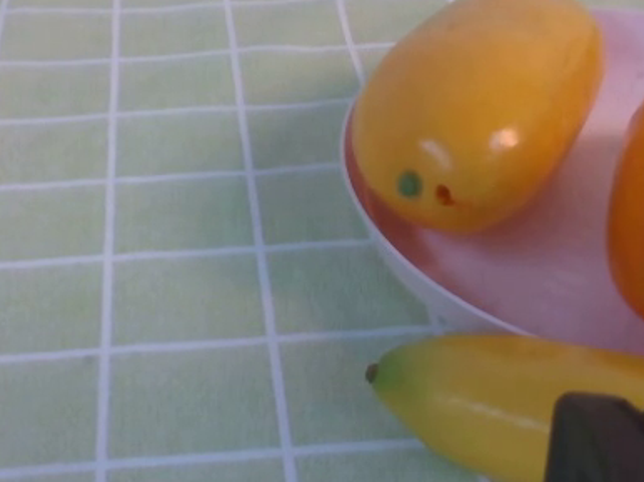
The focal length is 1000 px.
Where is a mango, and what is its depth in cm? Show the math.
Location: (472, 109)
Edge pixels: (399, 41), (560, 162)
Apparent size = sqrt((560 - 399)^2 + (162 - 41)^2) = 201 px
Real size ≈ 5.8 cm
Depth = focal length * real size / apparent size = 1000 * 5.8 / 201 = 28.9 cm
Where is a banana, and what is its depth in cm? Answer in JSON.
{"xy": [476, 396], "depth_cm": 23.3}
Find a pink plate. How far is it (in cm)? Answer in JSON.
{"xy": [533, 276], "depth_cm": 29.9}
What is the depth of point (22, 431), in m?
0.265
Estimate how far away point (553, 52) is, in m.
0.286
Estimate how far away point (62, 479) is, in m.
0.253
